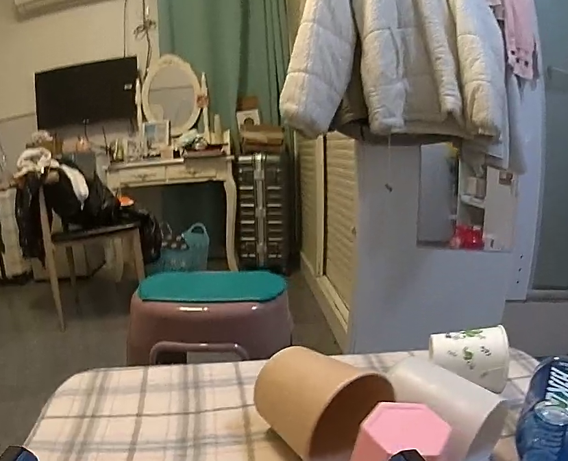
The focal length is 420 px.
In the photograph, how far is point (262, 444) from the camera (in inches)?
12.44

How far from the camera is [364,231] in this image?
1294 millimetres

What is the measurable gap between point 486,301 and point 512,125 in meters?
0.621

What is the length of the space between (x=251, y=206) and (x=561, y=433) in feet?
7.178

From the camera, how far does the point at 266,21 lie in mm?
2579

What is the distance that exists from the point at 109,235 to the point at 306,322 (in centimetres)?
94.1

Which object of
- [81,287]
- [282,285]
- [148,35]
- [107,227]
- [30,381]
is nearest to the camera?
[282,285]

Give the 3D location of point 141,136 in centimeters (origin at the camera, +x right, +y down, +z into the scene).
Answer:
(-87.1, -62.8, 254.5)

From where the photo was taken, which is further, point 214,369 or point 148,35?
point 148,35

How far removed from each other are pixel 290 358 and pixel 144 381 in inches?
7.23

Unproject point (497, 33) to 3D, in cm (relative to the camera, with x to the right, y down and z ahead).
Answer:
(65.4, -62.6, 106.3)

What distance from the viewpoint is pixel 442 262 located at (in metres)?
1.340

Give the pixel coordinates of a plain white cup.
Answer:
[452, 418]

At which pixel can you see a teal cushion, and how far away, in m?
[212,288], 0.845 m

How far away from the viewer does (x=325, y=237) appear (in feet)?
6.803

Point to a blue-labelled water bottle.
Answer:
[557,421]

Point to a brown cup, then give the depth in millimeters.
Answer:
[318, 412], 255 millimeters

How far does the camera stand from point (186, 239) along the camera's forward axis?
213.3cm

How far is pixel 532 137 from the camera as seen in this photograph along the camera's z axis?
1324 mm

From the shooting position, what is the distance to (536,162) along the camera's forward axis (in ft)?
4.430

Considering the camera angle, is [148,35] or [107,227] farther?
[148,35]
